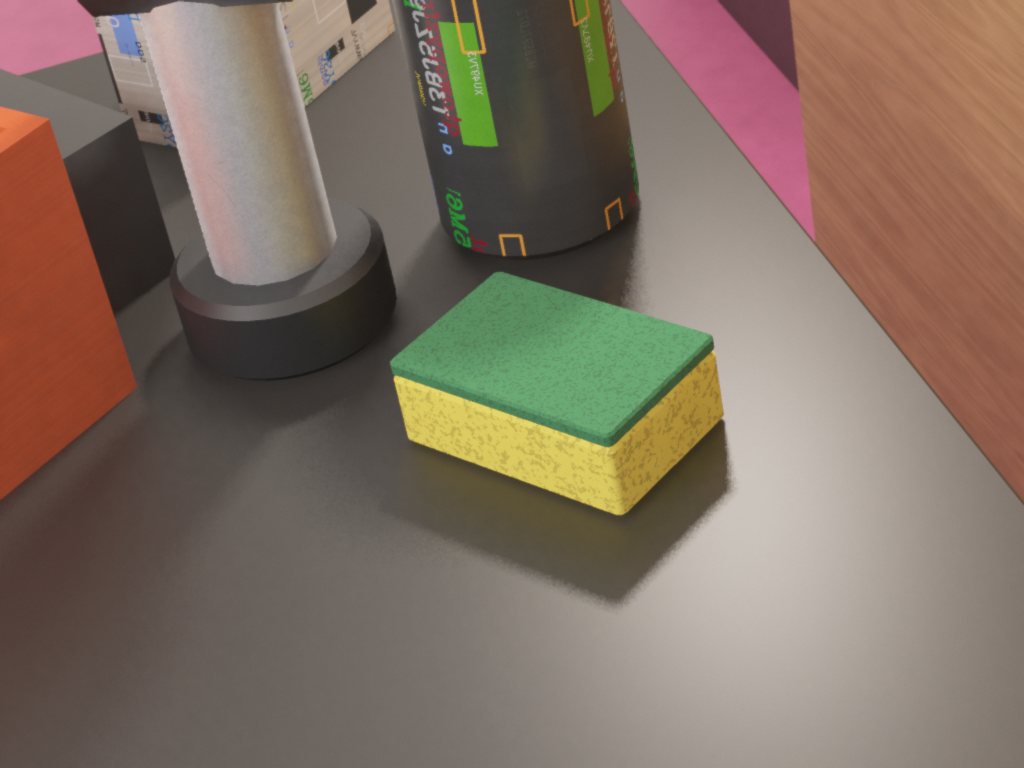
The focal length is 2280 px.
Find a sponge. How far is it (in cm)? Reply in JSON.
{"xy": [560, 390], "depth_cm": 77.1}
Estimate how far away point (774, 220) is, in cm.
90.1
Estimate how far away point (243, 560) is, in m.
0.784
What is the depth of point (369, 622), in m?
0.747
